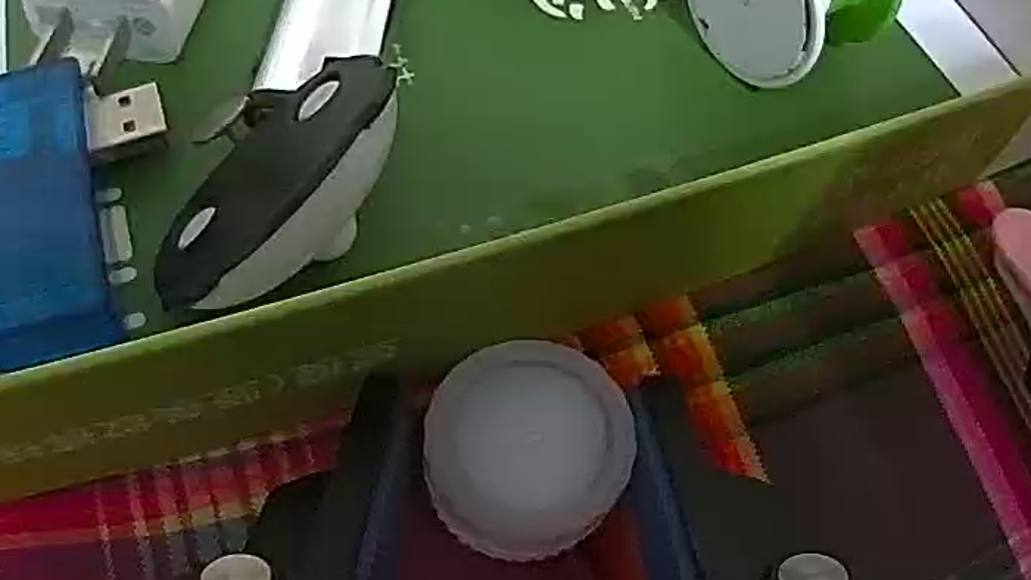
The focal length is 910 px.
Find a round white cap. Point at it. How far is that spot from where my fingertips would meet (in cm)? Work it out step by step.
Where the fingertips would meet: pixel (510, 406), depth ≈ 13.1 cm
Round white cap: pixel (526, 435), depth ≈ 11.0 cm
Ahead = object depth - fingertip depth = 11.0 - 13.1 = -2.1 cm
Right of the fingertips ≈ 0.2 cm
Down from the fingertips ≈ -0.2 cm
Distance = √(ahead² + right² + down²) = √((-2.1)² + 0.2² + (-0.2)²) = 2.1 cm
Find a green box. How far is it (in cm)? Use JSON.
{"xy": [68, 429], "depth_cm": 9.9}
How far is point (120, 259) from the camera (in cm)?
13.5
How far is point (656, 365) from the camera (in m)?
0.137
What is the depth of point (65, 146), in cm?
12.9
